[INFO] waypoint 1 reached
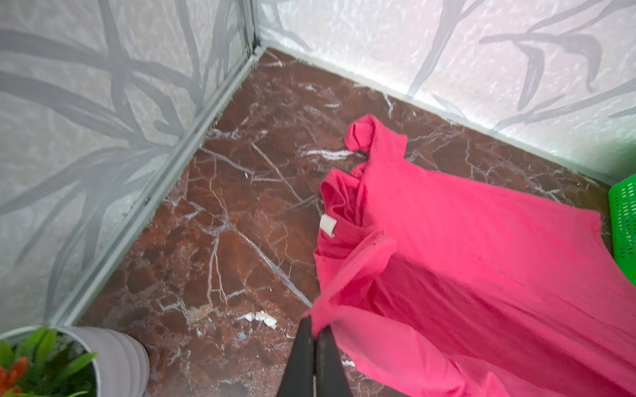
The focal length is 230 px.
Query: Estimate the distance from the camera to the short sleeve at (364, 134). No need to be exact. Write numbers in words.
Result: Forty-four centimetres
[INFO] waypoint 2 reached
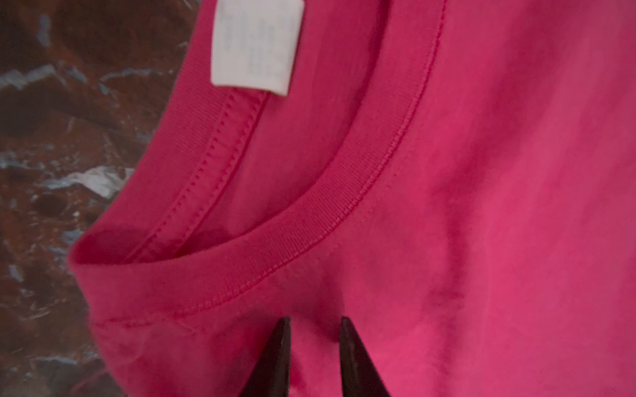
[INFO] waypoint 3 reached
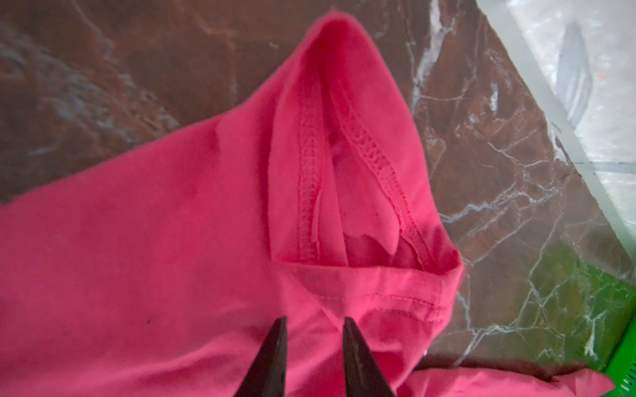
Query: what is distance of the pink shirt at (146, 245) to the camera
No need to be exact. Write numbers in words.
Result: Seven centimetres
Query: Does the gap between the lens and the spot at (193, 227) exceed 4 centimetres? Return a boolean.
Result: True
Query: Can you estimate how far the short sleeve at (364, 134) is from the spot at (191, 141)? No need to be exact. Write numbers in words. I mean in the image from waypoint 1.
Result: Thirty-two centimetres
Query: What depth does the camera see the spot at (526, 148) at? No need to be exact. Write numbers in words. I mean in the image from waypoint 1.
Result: Fifty-three centimetres
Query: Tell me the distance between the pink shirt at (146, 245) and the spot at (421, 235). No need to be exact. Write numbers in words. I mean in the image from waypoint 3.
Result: Eleven centimetres
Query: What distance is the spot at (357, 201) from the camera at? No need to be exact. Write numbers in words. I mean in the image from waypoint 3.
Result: Ten centimetres
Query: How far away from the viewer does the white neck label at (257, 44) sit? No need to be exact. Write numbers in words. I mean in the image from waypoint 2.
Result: Seven centimetres
